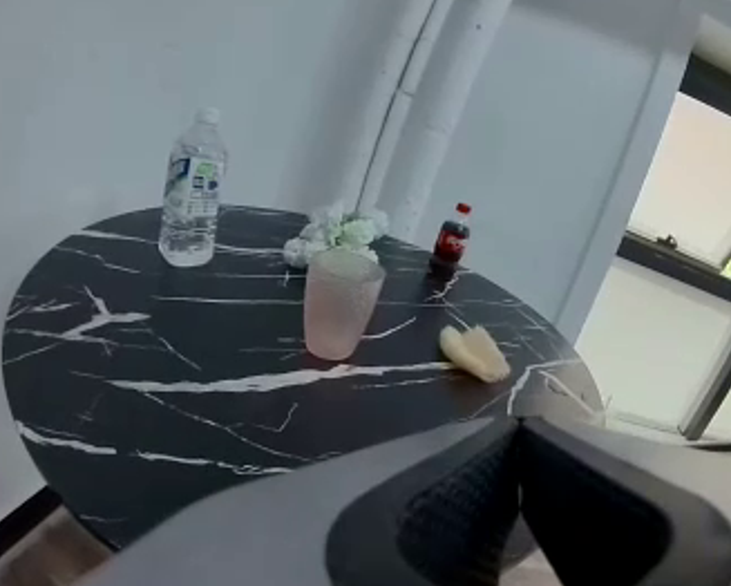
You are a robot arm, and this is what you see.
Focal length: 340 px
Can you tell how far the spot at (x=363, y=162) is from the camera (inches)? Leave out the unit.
36.5
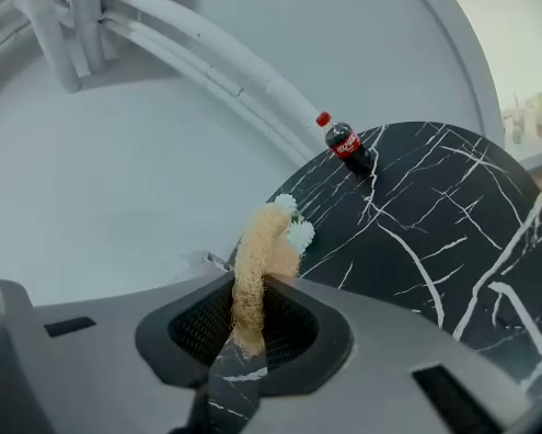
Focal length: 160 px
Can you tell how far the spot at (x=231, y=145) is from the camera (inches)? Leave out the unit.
34.5
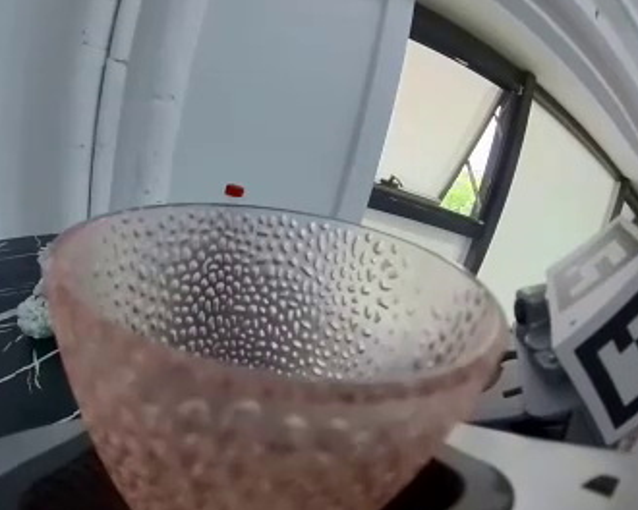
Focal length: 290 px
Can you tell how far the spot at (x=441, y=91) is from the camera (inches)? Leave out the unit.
54.6
